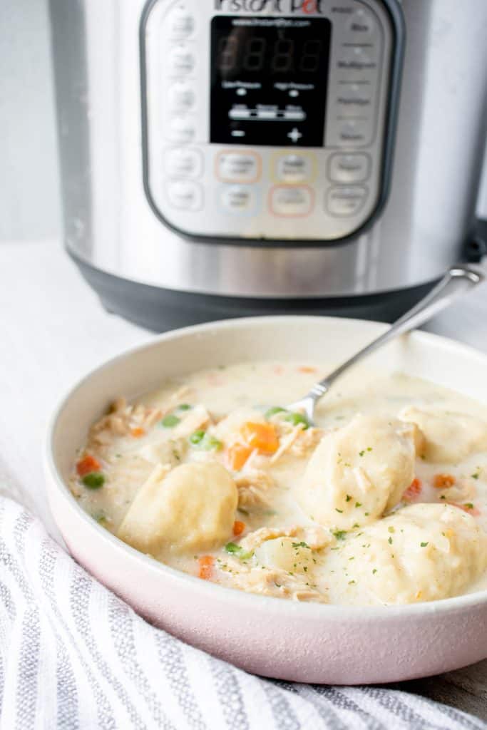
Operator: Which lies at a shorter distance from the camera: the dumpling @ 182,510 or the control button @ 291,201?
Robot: the dumpling
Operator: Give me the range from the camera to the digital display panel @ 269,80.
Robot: 70.0 centimeters
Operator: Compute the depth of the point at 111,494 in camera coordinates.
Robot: 61.4 centimeters
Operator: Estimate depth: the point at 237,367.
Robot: 74.1 centimeters
